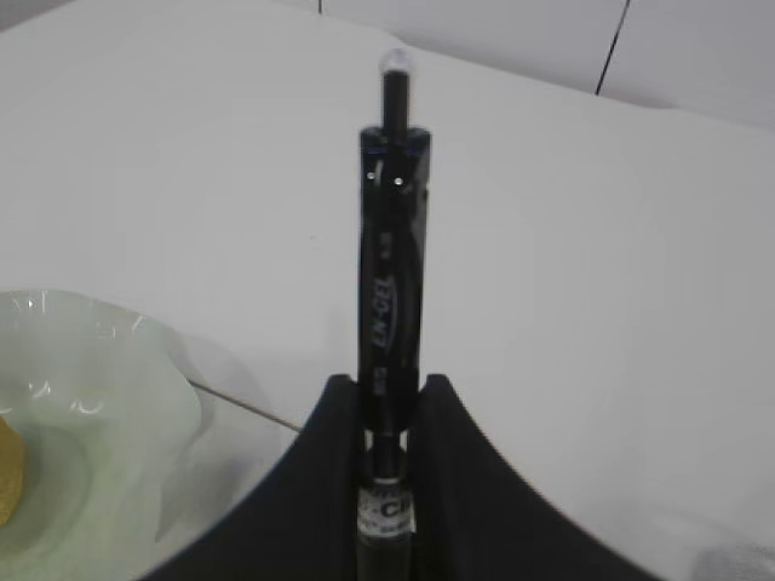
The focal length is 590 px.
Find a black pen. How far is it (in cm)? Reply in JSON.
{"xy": [394, 148], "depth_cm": 9.3}
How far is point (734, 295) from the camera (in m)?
0.498
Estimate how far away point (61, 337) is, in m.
0.376
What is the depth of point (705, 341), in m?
0.459
